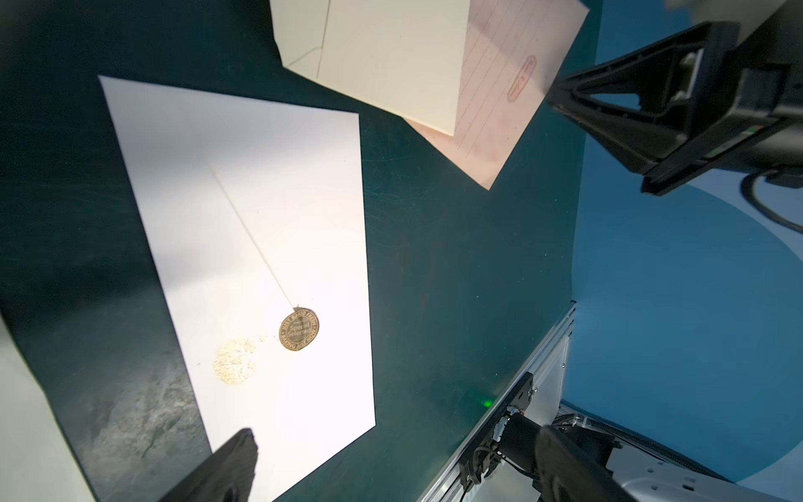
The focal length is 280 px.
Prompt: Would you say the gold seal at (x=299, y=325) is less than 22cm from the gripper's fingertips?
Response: yes

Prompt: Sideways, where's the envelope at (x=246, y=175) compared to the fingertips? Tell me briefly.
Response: 7cm to the left.

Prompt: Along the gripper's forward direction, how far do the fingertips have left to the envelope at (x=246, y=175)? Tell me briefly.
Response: It's 8cm.

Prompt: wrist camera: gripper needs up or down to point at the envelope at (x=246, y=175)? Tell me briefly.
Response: Direction: up.

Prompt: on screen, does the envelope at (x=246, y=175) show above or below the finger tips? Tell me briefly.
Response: The envelope at (x=246, y=175) appears above the finger tips in the picture.

